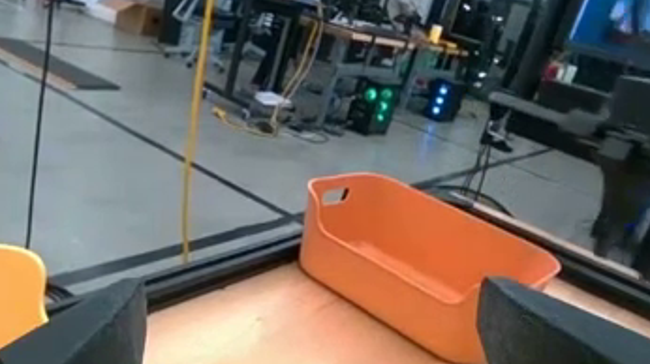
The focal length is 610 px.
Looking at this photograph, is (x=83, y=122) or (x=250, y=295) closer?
(x=250, y=295)

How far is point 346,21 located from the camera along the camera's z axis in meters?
3.696

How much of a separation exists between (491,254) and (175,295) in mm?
299

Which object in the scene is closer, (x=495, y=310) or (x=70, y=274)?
(x=495, y=310)

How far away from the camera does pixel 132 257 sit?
72.71 inches

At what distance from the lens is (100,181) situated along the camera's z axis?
231.0 cm

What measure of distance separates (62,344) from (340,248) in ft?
1.414

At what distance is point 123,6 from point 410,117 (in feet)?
8.290

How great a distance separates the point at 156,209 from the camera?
2225 mm

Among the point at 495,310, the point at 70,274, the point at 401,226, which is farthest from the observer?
the point at 70,274

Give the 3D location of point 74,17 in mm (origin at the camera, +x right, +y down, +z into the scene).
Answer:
(-2085, -1367, 4853)

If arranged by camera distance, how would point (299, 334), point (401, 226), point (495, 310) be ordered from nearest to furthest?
1. point (495, 310)
2. point (299, 334)
3. point (401, 226)

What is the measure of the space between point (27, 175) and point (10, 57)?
1.812 metres

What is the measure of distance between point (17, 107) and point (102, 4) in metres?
2.249

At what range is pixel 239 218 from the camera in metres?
2.408

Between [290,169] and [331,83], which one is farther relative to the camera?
[331,83]

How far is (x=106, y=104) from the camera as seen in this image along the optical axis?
3215 mm

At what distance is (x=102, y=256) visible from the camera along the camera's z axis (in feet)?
5.882

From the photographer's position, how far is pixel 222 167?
2.862 metres

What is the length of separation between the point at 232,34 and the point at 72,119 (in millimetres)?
1447

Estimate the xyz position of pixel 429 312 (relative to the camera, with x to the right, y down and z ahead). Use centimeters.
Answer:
(7.6, 9.8, 46.8)

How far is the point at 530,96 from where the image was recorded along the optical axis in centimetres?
110.9

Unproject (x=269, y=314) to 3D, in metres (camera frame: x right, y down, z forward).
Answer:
(-0.043, 0.099, 0.453)
